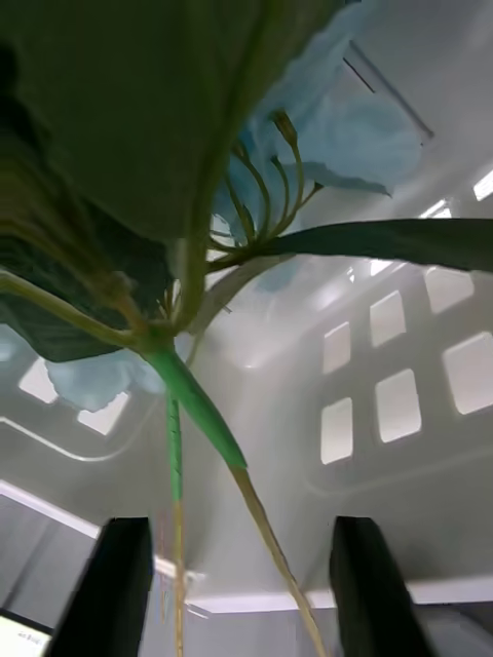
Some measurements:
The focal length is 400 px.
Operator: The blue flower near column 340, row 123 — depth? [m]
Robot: 0.117 m
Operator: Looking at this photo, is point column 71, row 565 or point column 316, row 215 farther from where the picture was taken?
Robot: point column 71, row 565
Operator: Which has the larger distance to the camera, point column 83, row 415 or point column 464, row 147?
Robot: point column 83, row 415
